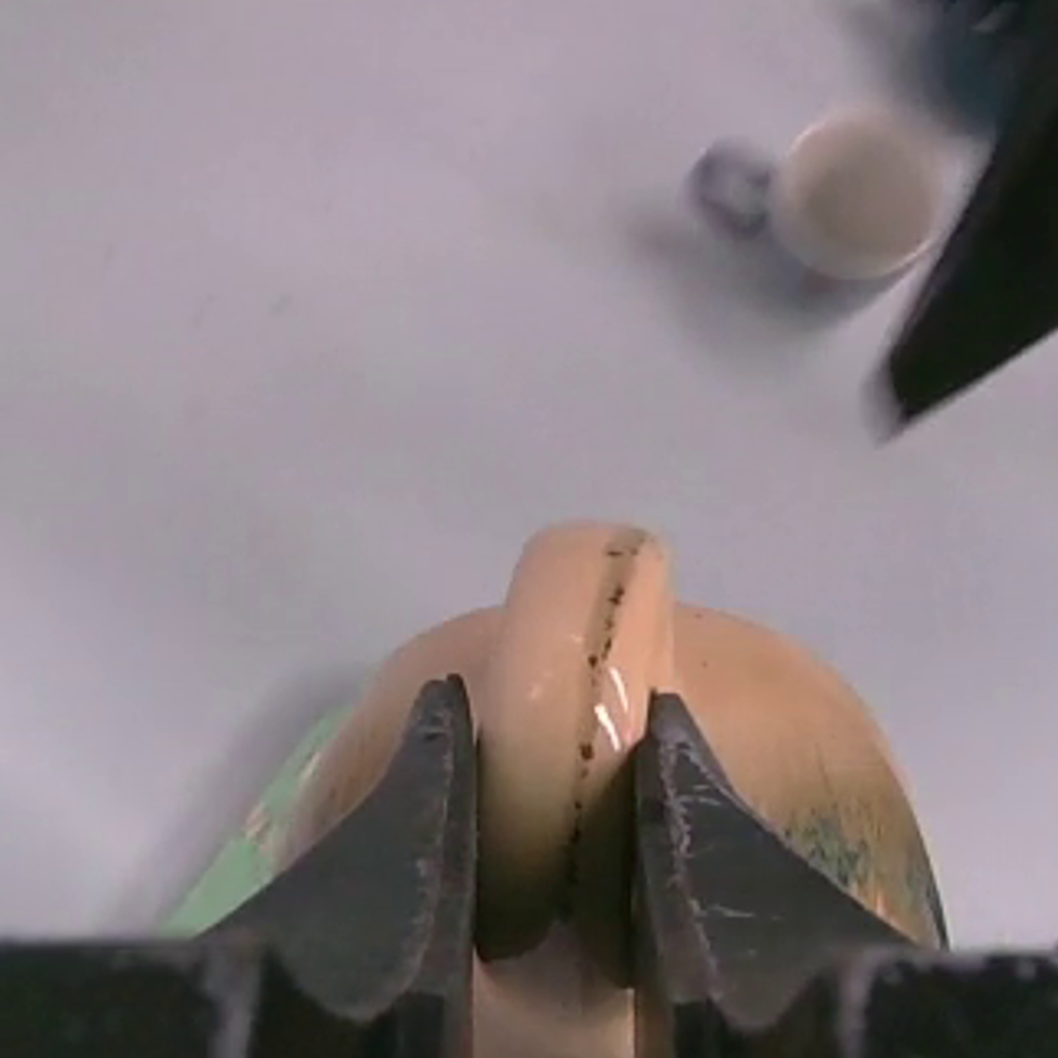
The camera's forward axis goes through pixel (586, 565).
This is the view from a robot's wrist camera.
Please state where the handle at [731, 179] is relative to the camera as three numbers (x, y, z) in cm, using axes x forward, y right, z up.

(57.7, 6.5, 17.4)

Locate the mug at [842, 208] in 3D relative to the camera. Output x, y, z in cm, where the axes are x forward, y right, z up.

(51.0, 10.2, 14.2)

